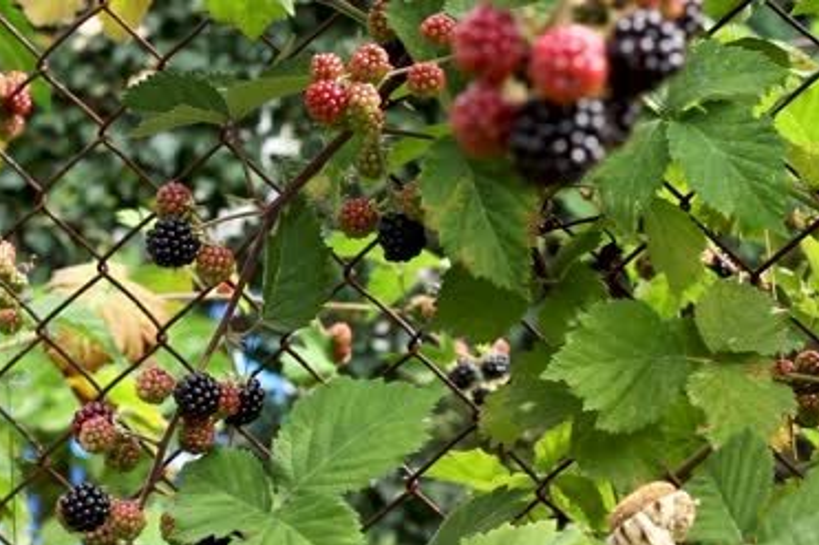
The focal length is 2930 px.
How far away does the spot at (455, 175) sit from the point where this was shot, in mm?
818
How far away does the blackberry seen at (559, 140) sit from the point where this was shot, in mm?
624
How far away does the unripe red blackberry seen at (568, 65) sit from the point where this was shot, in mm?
603
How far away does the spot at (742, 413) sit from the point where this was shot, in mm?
878
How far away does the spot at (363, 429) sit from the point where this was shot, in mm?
888
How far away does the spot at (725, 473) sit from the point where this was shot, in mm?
828
